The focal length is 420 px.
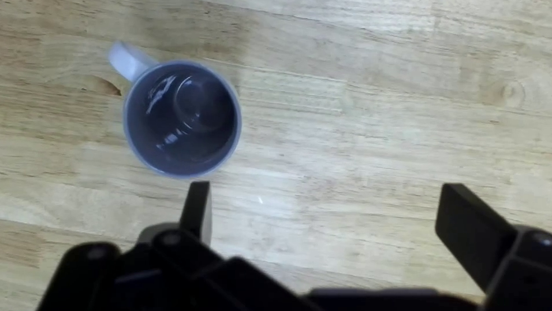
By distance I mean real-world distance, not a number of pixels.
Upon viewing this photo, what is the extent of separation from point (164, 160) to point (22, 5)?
227 mm

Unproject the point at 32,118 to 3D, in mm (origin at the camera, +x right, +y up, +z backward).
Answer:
(-249, 37, -416)

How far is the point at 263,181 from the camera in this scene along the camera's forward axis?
44.3 centimetres

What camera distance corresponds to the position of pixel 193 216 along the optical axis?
12.9cm

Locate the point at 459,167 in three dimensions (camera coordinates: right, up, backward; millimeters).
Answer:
(187, -12, -447)

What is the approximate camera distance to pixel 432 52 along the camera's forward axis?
16.43 inches

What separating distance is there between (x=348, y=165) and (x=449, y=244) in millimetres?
285

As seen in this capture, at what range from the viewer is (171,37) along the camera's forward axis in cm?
40.3

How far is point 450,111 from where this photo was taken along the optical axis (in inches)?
17.01

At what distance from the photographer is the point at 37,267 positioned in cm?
45.7

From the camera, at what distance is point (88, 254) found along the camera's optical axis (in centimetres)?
10.3

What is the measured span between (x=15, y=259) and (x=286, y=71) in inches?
14.14

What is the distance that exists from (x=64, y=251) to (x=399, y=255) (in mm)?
365

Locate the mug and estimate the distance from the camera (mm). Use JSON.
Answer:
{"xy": [182, 119], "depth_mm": 418}

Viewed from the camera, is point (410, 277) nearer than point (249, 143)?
No

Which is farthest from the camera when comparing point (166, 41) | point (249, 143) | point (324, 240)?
point (324, 240)

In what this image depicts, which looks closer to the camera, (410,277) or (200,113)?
(200,113)

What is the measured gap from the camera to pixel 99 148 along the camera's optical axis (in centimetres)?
42.7
